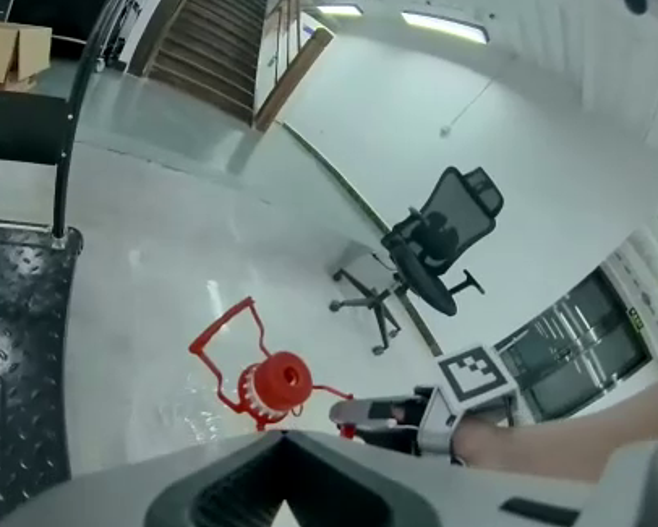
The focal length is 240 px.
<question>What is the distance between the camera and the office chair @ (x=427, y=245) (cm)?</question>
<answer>Maybe 162.8 cm.</answer>
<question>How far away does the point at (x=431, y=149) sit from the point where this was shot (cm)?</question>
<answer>That's 262.7 cm.</answer>
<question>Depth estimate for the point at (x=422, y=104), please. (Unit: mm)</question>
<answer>Roughly 2768 mm from the viewpoint.</answer>
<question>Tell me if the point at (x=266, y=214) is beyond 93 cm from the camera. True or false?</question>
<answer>True.</answer>
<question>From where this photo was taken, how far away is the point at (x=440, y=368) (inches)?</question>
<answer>8.6 in.</answer>
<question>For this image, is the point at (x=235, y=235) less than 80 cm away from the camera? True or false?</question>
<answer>False.</answer>
